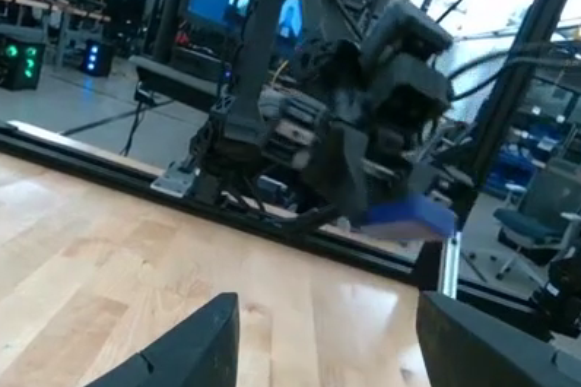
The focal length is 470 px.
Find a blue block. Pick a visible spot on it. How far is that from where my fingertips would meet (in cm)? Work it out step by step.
Where the fingertips would meet: pixel (326, 308), depth ≈ 11.0 cm
Blue block: pixel (410, 219), depth ≈ 31.7 cm
Ahead = object depth - fingertip depth = 31.7 - 11.0 = 20.7 cm
Right of the fingertips ≈ 7.6 cm
Down from the fingertips ≈ -2.3 cm
Total distance = √(ahead² + right² + down²) = √(20.7² + 7.6² + (-2.3)²) = 22.2 cm
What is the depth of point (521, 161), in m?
4.997
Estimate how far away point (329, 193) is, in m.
0.359
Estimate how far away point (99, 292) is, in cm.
44.3
